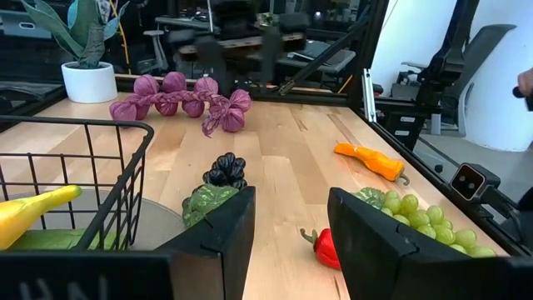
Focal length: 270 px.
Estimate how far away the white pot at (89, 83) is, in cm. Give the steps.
Physical size: about 8.0 cm
Edge pixels: (89, 69), (89, 102)
Apparent size = 102 - 69 = 33 px
Distance = focal length * physical size / apparent size = 270 * 8.0 / 33 = 65.5 cm
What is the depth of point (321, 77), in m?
1.121
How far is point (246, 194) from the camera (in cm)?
9.6
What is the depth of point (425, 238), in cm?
6.5
